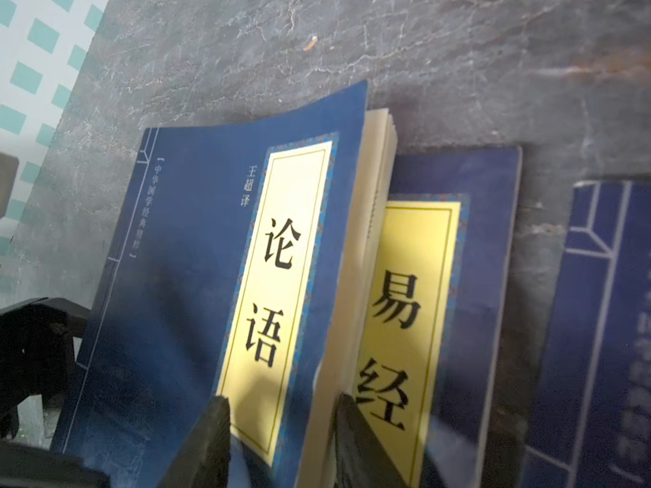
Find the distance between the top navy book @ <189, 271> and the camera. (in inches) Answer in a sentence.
Along the camera's viewing axis, the top navy book @ <189, 271> is 5.0 inches out.

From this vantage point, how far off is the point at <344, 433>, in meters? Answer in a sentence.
The camera sees the point at <344, 433> at a depth of 0.080 meters.

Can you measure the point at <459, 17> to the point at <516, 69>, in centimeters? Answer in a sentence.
As the crow flies, the point at <459, 17> to the point at <516, 69> is 3.3 centimeters.

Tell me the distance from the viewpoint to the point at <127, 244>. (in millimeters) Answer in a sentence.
Measured from the camera, the point at <127, 244> is 150 millimeters away.

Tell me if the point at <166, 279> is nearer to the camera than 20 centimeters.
Yes

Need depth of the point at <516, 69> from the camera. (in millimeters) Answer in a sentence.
The distance between the lens and the point at <516, 69> is 118 millimeters.

